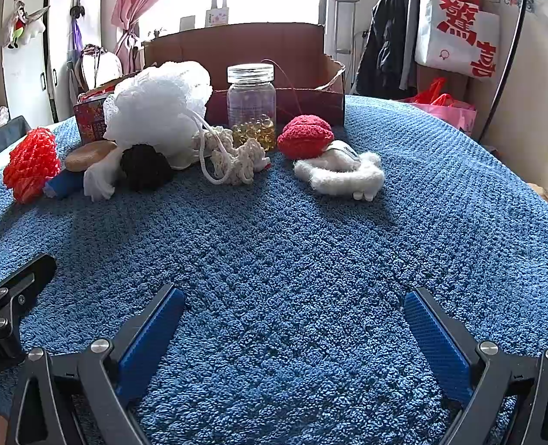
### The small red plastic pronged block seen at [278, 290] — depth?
I'd need a view that shows the small red plastic pronged block, and this one doesn't.

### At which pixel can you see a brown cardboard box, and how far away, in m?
[252, 50], 0.447 meters

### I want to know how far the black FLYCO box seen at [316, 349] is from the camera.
This photo doesn't show any black FLYCO box.

